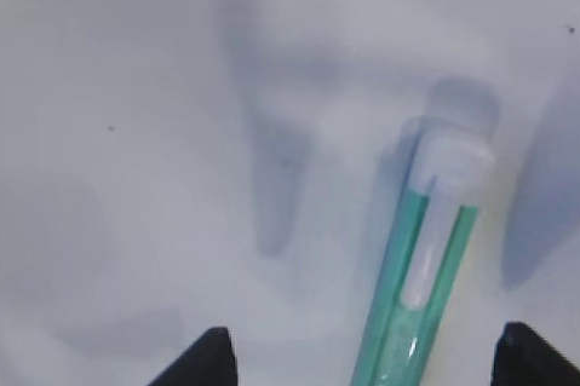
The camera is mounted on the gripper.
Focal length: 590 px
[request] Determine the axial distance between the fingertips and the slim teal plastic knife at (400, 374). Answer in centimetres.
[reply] about 0.9 cm
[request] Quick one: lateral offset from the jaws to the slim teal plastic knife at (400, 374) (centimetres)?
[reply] right by 0.9 cm
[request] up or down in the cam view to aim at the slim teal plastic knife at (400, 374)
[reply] down
